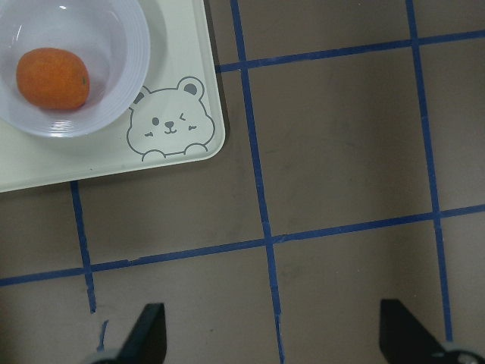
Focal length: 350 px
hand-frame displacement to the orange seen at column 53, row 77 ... 23 centimetres left, 15 centimetres up and 25 centimetres forward.
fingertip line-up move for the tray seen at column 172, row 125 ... 11 centimetres left and 10 centimetres up.
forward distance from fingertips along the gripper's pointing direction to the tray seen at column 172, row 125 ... 32 centimetres.
